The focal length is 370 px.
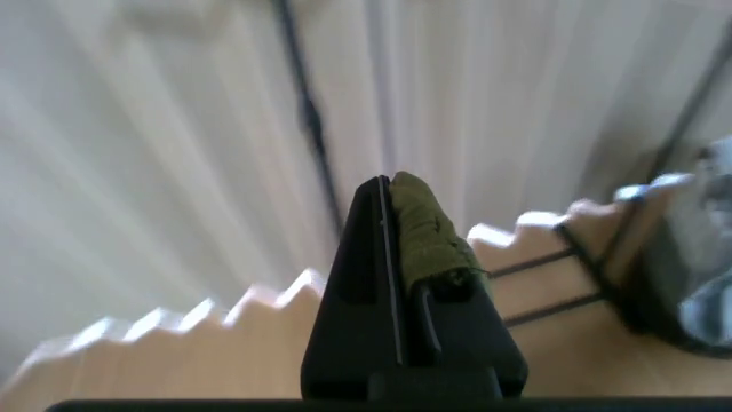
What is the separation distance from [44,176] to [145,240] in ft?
0.835

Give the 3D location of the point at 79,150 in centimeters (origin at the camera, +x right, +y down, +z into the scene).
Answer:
(-55.0, -10.3, 73.1)

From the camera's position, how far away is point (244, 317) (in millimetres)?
1241

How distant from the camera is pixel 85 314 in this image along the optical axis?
44.28 inches

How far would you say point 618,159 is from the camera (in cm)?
111.1

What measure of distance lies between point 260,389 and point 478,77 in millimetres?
1017

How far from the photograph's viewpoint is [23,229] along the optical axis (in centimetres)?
84.5

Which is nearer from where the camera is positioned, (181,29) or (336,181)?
(181,29)

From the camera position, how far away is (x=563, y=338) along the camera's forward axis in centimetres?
104.9

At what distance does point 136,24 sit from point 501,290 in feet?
3.706

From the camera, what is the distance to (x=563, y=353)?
102.6 cm

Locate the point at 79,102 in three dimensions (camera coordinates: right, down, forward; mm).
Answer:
(-506, -182, 674)

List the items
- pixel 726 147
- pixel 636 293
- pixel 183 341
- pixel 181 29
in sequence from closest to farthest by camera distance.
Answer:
pixel 181 29 → pixel 726 147 → pixel 636 293 → pixel 183 341

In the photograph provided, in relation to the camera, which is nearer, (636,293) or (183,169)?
(183,169)

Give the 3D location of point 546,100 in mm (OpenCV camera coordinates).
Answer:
(439, -244, 878)

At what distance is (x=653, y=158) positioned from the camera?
3.752 ft

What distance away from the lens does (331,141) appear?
0.885 meters

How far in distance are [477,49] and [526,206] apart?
633 millimetres

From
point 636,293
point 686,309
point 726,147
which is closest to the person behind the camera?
point 686,309

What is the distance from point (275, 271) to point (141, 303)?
16.23 inches

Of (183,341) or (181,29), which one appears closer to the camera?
(181,29)

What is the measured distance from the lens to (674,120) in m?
1.039

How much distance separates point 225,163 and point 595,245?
45.61 inches
